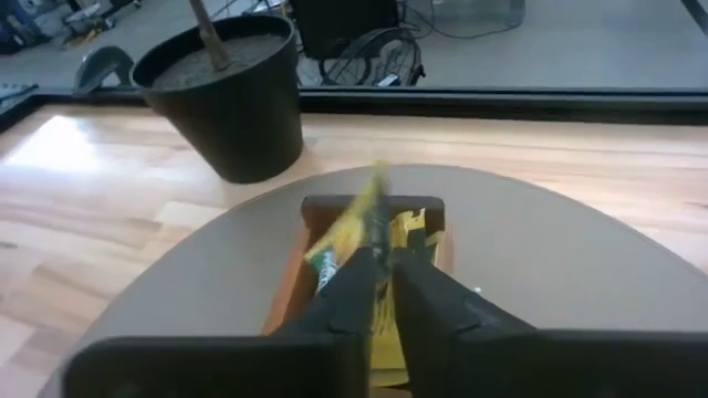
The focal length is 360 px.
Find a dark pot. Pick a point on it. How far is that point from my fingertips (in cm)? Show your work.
Where the fingertips would meet: at (385, 262), depth ~ 10.9 cm
Dark pot: at (227, 94), depth ~ 22.5 cm
Forward = object depth - fingertip depth = 22.5 - 10.9 = 11.6 cm
Right of the fingertips ~ -8.8 cm
Down from the fingertips ~ -8.5 cm
Straight-line distance = sqrt(forward**2 + right**2 + down**2) = sqrt(11.6**2 + (-8.8)**2 + (-8.5)**2) = 16.9 cm
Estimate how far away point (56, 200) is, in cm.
33.1
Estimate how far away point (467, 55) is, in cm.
206.7
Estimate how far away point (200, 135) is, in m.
0.252
